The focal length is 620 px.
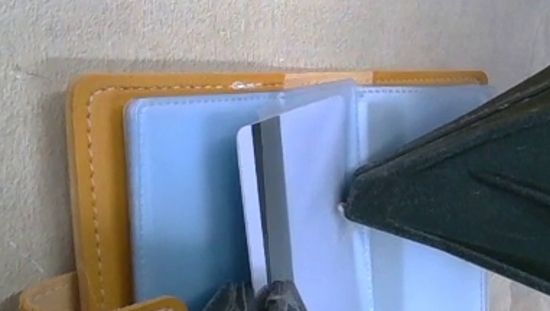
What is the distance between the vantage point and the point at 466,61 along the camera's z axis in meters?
0.23

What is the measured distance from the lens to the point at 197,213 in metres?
0.14

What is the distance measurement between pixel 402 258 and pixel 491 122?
0.06m

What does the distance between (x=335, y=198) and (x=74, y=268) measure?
2.92 inches

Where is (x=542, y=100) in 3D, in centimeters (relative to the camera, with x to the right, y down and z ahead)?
(6.8, -1.4, 15.6)

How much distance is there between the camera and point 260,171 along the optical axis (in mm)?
143

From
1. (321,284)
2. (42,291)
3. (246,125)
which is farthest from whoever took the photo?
(321,284)

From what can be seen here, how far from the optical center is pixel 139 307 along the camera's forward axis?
0.11m

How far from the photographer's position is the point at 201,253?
138 millimetres

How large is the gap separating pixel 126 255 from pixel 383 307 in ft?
0.31

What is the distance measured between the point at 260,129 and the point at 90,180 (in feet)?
0.13

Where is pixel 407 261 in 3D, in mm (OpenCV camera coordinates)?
(42, 34, 195)

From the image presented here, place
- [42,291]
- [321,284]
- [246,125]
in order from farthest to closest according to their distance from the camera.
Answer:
1. [321,284]
2. [246,125]
3. [42,291]

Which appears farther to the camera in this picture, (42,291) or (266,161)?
(266,161)

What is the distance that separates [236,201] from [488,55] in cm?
14.4

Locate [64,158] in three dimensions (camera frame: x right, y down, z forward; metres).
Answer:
(-0.043, 0.001, 0.130)

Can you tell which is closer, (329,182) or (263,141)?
(263,141)

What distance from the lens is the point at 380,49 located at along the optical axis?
19.7cm

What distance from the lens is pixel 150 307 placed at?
117mm

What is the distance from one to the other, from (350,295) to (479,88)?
87 millimetres

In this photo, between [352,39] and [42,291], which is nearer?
[42,291]

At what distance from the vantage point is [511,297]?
0.27 metres

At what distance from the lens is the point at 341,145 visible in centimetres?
17.5
